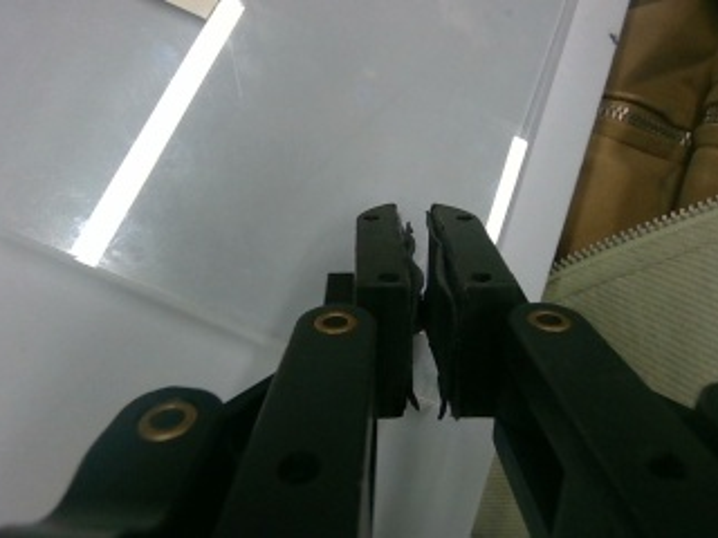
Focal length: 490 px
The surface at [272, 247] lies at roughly 114 mm from the camera.
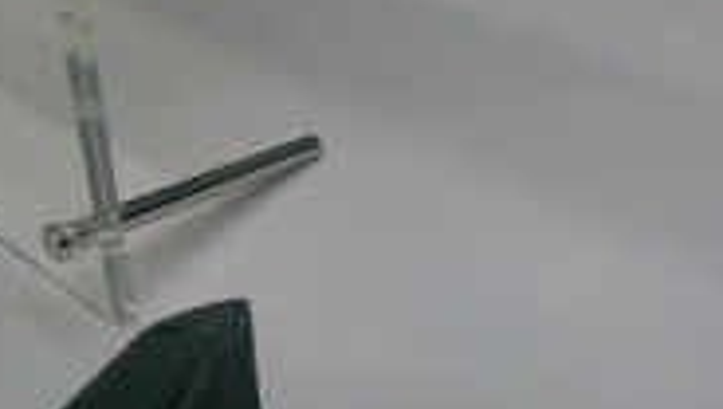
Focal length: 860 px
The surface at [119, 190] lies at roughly 216 mm from the camera.
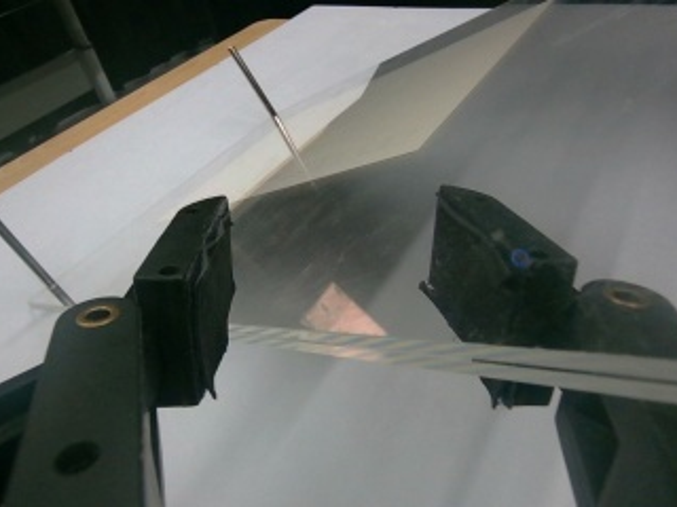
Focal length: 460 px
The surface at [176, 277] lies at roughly 78 mm from the camera.
